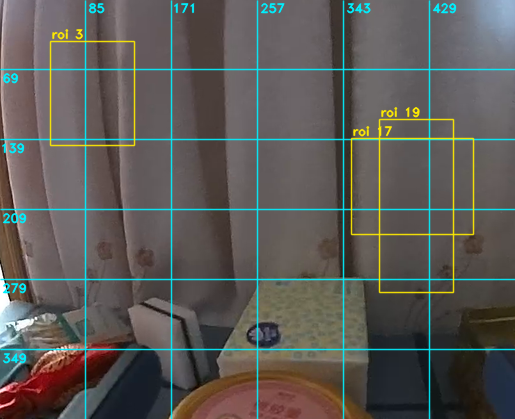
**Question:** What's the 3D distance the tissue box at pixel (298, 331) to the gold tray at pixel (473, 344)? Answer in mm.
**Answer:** 121

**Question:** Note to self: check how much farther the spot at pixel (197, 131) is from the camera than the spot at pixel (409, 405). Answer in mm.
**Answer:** 92

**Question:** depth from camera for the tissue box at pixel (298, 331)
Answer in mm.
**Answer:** 250

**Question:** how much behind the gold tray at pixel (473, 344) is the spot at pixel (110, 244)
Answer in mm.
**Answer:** 153

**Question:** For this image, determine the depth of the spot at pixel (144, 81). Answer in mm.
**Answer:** 297

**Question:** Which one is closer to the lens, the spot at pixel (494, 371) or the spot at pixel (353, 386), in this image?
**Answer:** spot at pixel (494, 371)

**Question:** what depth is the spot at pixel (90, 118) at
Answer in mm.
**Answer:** 340

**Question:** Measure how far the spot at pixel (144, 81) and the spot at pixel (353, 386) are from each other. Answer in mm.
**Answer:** 271

